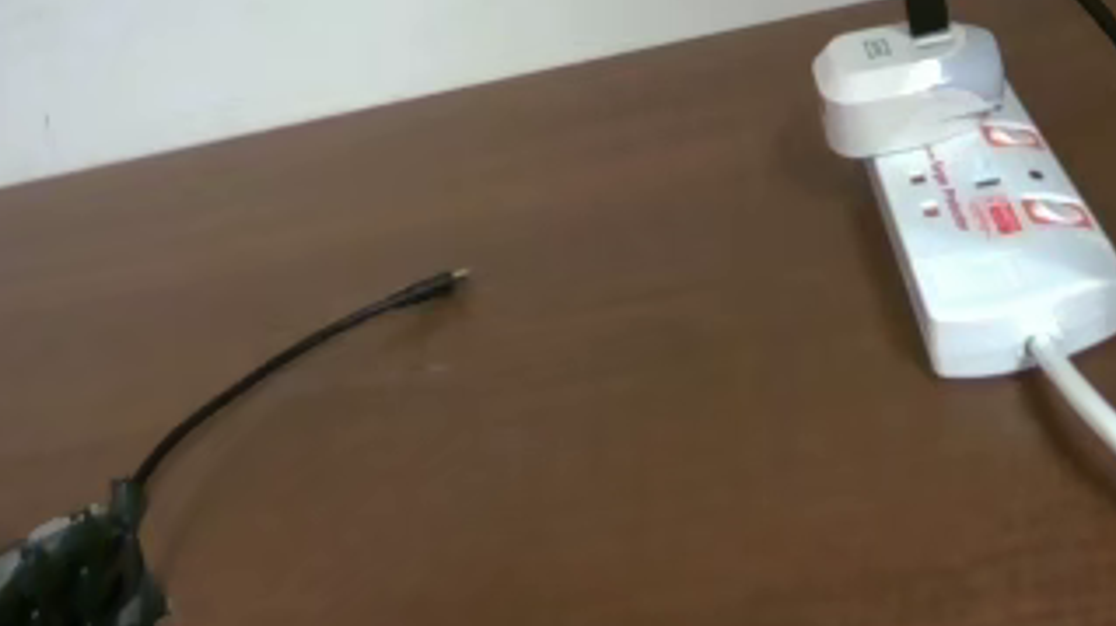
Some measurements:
With scissors working down from the picture's top, which of the white elongated power strip or the white adapter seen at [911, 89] do they reach first?
the white adapter
Would cropping away the left half of this picture keep the white elongated power strip in view?
yes
Sorting by position in the frame with the lowest in the image listed first, which of the white elongated power strip or the white adapter comes first?
the white elongated power strip
